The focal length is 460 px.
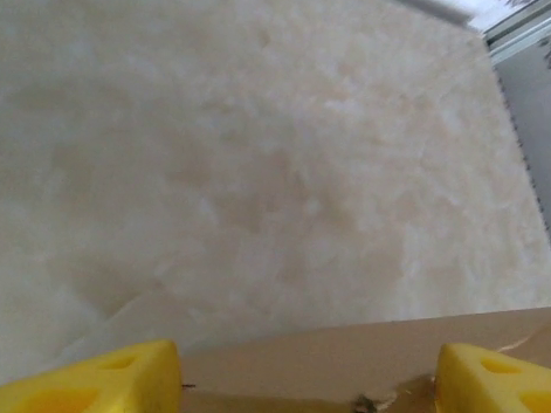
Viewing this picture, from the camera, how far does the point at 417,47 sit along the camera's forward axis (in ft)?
1.52

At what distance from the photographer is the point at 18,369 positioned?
0.20 m

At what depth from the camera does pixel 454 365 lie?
8.2 centimetres

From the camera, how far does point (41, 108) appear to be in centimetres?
23.2

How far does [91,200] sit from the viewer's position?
0.767 ft

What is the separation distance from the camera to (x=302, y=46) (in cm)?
35.9

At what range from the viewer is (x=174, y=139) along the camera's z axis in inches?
10.62

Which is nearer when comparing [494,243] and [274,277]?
[274,277]

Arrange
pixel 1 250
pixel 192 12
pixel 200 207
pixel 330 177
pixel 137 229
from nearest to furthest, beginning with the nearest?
pixel 1 250 < pixel 137 229 < pixel 200 207 < pixel 192 12 < pixel 330 177

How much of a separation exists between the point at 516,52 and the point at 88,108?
0.60 metres

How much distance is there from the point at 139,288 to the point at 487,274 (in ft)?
1.07

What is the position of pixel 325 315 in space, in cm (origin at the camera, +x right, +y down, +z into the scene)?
(3.3, 7.0, 29.8)

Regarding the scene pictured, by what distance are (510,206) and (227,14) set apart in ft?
1.18

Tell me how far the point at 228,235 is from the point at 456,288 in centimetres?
22.2

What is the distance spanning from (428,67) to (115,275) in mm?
382

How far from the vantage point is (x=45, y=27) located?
0.24 metres

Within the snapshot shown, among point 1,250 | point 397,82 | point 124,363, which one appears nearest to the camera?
point 124,363

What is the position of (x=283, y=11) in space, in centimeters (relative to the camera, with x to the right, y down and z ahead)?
(0.7, -15.4, 35.8)

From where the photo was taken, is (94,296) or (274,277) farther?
(274,277)

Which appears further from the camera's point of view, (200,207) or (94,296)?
(200,207)

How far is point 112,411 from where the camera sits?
0.07m

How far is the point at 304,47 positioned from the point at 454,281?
0.762 ft

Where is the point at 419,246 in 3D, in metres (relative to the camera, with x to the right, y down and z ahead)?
(0.119, 0.033, 0.374)
